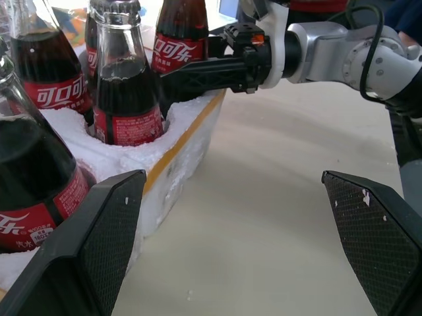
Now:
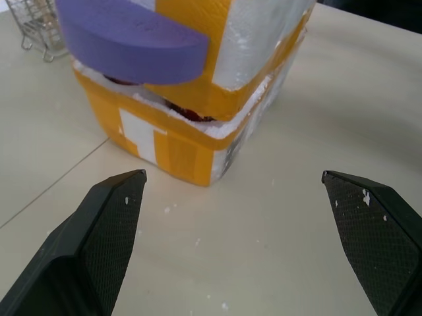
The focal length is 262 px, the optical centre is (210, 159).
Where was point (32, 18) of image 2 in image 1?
out of view
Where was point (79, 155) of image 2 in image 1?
out of view
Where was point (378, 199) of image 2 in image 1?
on the gripper
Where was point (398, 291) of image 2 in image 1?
on the gripper
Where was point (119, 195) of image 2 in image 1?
on the gripper
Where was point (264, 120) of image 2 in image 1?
[187, 191]
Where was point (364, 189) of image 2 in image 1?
on the gripper
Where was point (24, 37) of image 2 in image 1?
out of view
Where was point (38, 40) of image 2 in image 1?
out of view
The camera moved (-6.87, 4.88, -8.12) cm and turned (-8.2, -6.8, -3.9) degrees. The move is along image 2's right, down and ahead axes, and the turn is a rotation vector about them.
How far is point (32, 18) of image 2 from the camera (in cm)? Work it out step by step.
Same point in image 1: out of view, so can't triangulate
Depth by eye ~ 37.7 cm
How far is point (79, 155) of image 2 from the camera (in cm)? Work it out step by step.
Same point in image 1: out of view, so can't triangulate
Depth by eye ~ 31.0 cm
